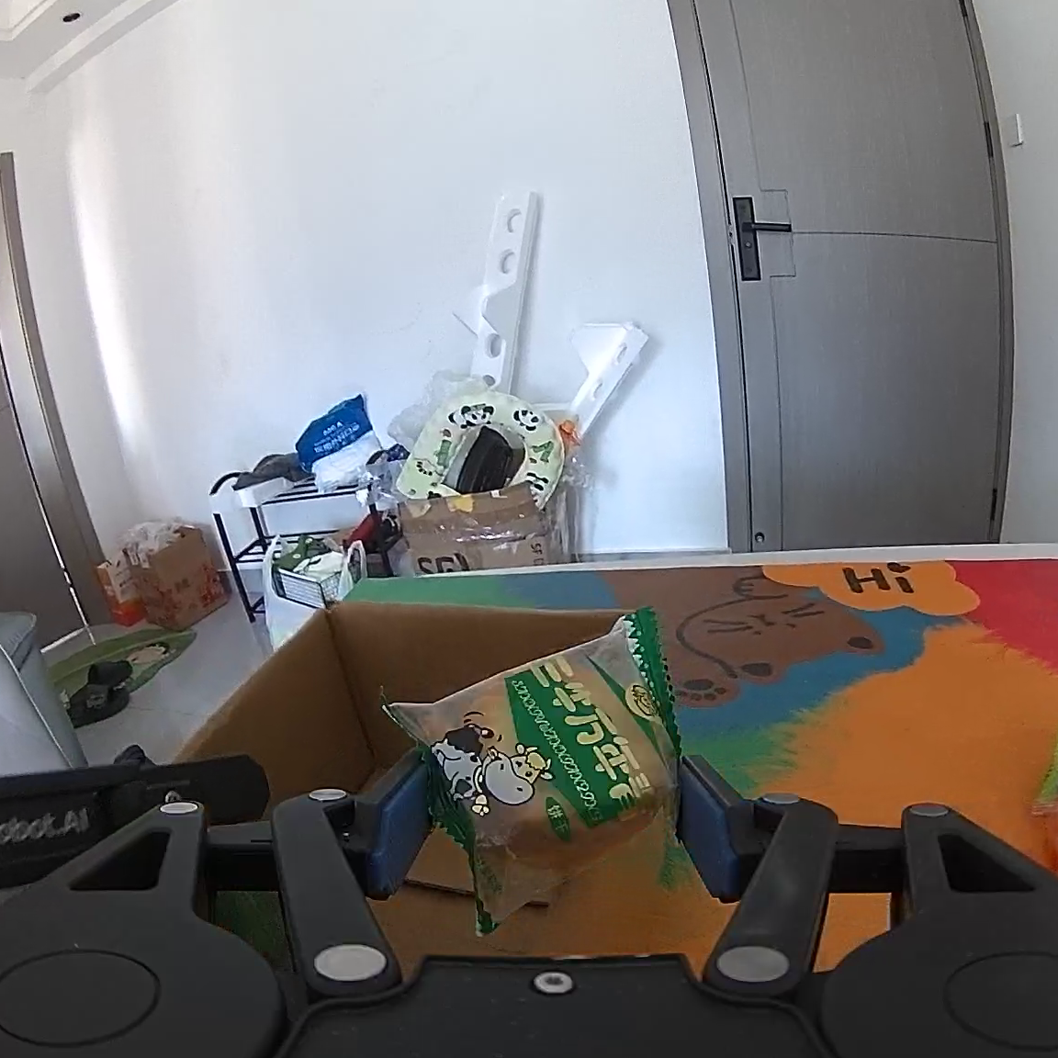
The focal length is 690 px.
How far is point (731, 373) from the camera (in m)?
1.731
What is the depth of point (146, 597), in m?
2.250
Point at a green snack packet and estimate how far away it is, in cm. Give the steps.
Position in the image: (551, 760)
Edges: (434, 820), (676, 728)
Span in the image = √((676 − 434)² + (820 − 728)²) = 259 px
True span ≈ 5.2 cm
Distance = focal length × true span ÷ span in the image = 690 × 5.2 ÷ 259 = 13.9 cm
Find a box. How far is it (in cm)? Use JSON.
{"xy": [178, 582], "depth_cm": 221.6}
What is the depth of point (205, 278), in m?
1.863
